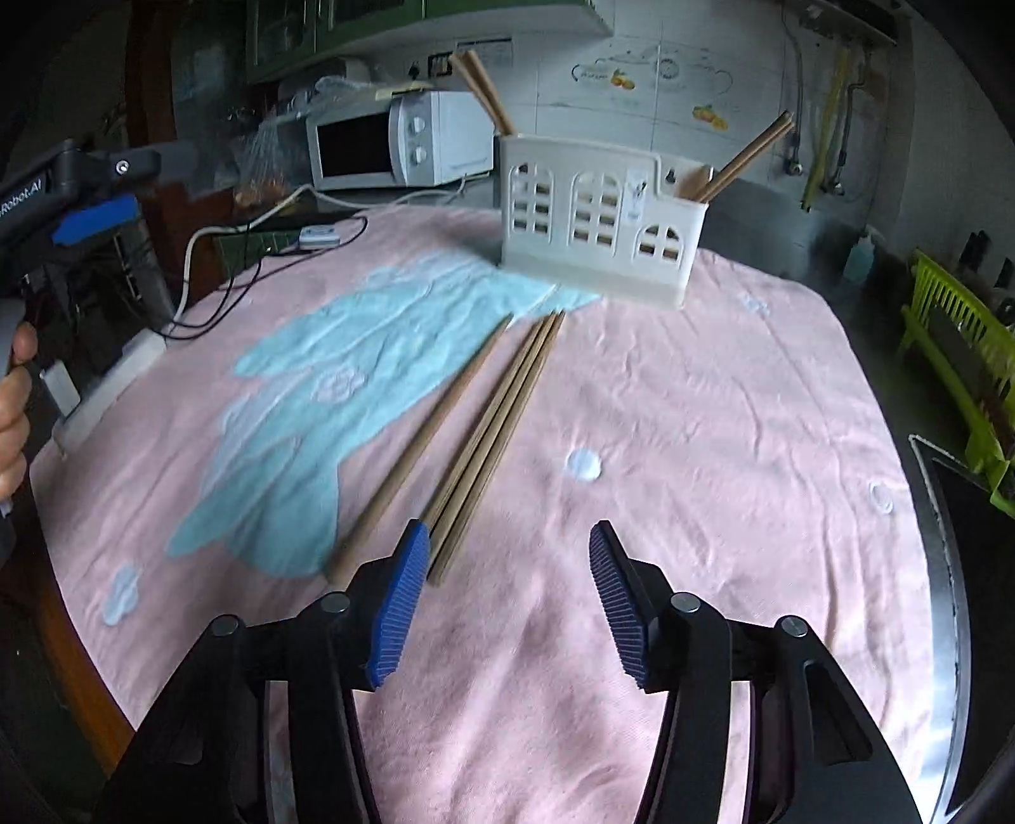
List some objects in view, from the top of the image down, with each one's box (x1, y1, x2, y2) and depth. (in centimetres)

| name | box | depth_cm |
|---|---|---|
| white microwave oven | [306, 90, 494, 190] | 67.2 |
| clear plastic bag | [234, 118, 292, 209] | 85.1 |
| white plastic basket | [500, 136, 712, 307] | 30.5 |
| white power strip | [298, 225, 341, 251] | 43.8 |
| wooden chopstick | [428, 312, 565, 585] | 16.3 |
| wooden chopstick | [430, 316, 553, 558] | 23.7 |
| wooden chopstick | [421, 323, 541, 532] | 18.9 |

